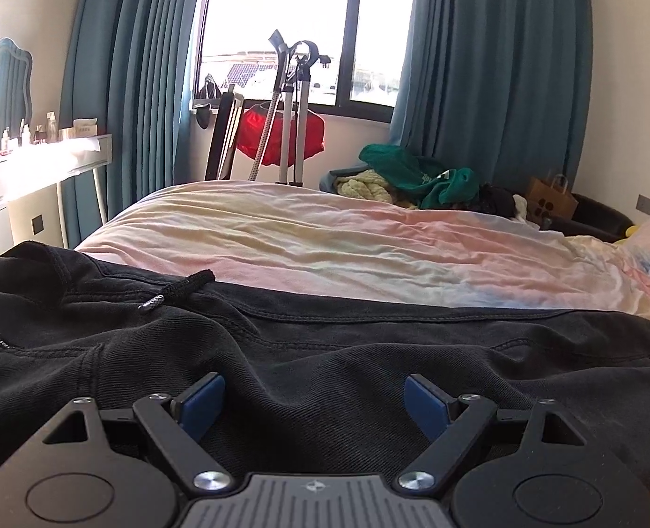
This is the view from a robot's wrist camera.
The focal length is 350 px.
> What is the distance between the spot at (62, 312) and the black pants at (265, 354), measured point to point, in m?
0.156
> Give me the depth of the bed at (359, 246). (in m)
0.526
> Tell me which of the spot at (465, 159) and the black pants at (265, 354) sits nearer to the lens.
black pants at (265, 354)
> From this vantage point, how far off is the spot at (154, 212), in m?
0.530
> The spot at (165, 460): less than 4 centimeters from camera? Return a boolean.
False
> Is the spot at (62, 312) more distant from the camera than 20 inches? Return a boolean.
False
